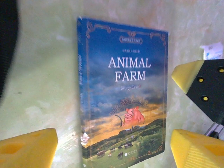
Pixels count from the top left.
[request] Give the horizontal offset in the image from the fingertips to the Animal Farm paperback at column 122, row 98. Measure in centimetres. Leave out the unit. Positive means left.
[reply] -1.2
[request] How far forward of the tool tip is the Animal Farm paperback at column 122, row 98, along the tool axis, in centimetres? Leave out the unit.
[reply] 9.1
